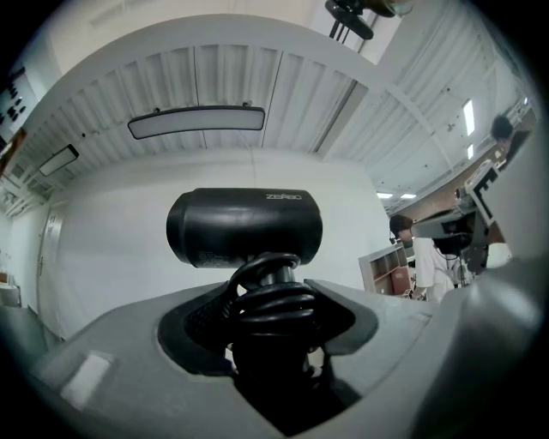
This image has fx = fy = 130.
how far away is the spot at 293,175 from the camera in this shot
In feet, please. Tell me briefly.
It's roughly 5.0 feet from the lens.
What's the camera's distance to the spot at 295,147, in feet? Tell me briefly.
Somewhere near 5.7 feet.
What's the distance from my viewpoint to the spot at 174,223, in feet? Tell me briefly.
0.3 feet from the camera.
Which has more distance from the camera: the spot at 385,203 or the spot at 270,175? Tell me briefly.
I'd go with the spot at 385,203.
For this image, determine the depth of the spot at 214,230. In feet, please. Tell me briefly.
It's roughly 0.3 feet from the lens.
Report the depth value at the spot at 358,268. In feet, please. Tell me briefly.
3.9 feet.
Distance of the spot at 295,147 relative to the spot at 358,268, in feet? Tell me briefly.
Somewhere around 5.8 feet.
